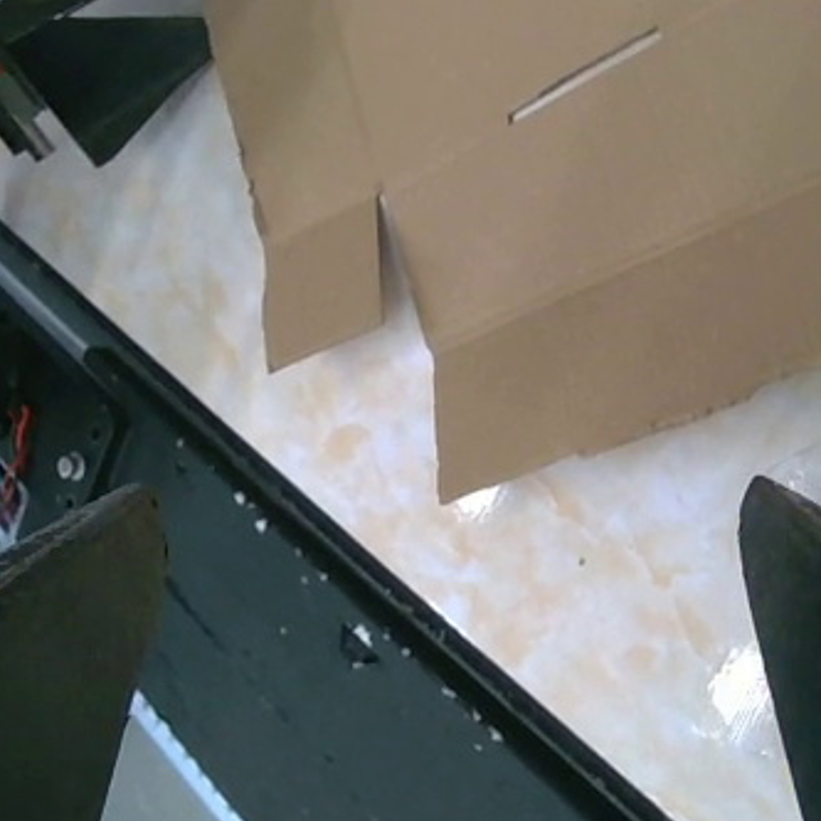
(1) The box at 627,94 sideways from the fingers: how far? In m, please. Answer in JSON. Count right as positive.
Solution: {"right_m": 0.052}
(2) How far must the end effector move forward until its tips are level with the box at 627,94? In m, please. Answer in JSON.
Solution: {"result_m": 0.188}
